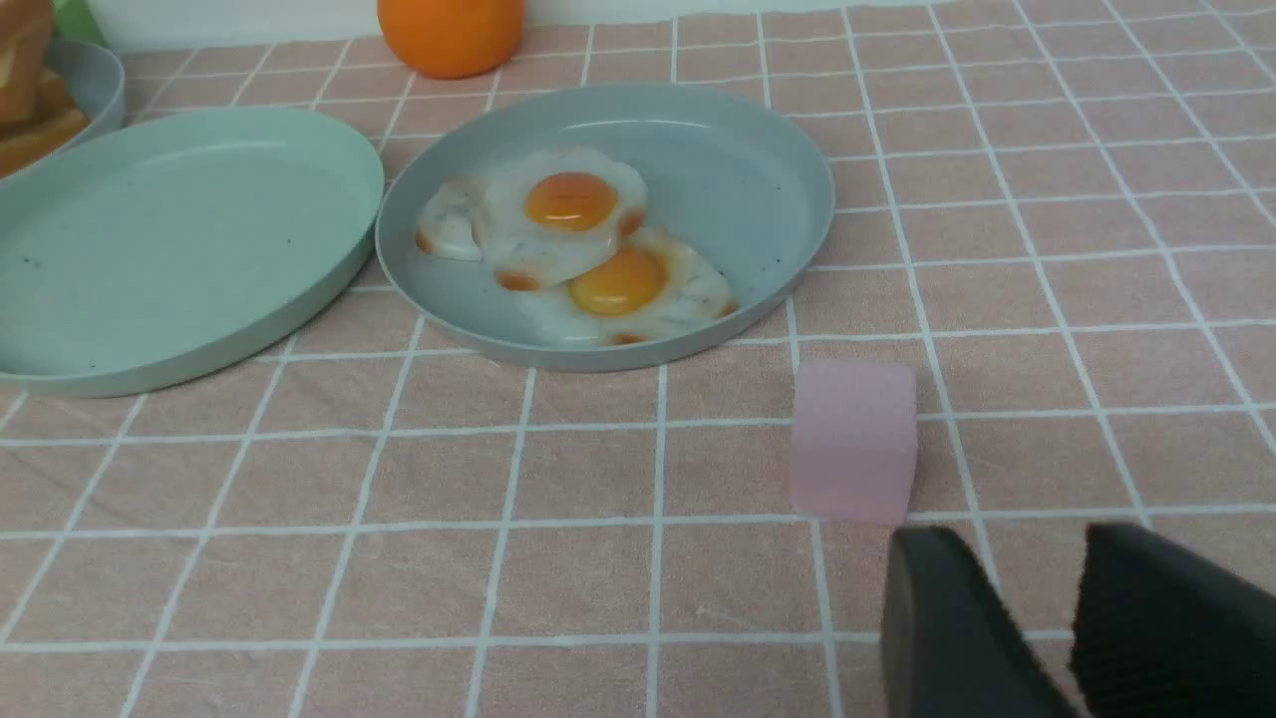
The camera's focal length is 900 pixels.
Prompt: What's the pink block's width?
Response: About 35 millimeters

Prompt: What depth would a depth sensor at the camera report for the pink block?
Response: About 256 millimeters

